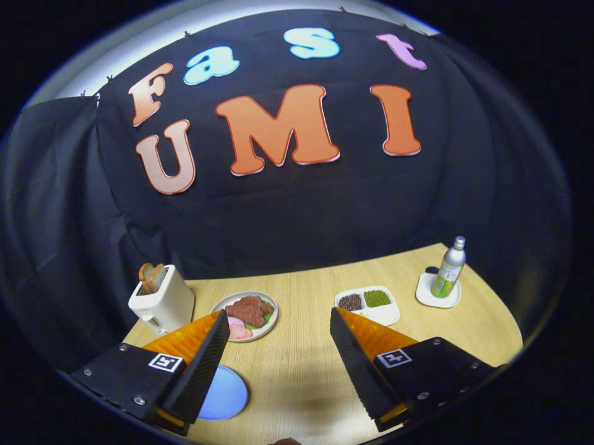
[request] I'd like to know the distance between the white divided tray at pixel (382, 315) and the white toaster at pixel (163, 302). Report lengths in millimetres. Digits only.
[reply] 539
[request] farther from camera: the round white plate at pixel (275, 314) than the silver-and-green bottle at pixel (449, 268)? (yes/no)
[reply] yes
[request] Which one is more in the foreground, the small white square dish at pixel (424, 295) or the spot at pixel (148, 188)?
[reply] small white square dish at pixel (424, 295)
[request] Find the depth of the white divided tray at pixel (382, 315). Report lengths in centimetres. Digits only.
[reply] 41.4
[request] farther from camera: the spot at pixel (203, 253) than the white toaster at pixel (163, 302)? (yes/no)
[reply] yes
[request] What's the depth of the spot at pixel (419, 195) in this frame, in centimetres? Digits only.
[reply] 65.2
